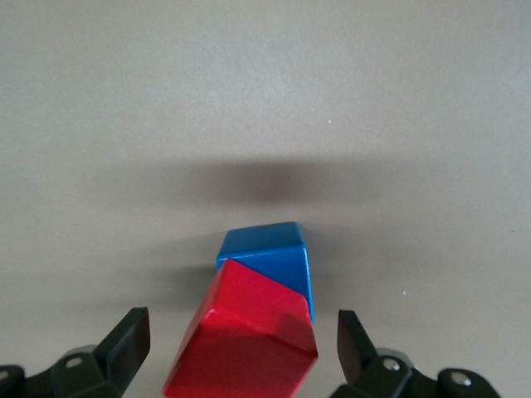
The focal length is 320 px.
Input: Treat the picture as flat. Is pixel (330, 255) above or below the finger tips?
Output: above
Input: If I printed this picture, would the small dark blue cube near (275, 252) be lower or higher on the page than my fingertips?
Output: higher
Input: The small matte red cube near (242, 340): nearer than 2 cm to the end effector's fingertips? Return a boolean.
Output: false
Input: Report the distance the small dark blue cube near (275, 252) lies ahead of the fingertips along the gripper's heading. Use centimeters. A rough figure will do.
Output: about 1 cm
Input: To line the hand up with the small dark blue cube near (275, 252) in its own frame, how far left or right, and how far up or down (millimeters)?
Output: 15 mm to the right; 31 mm up
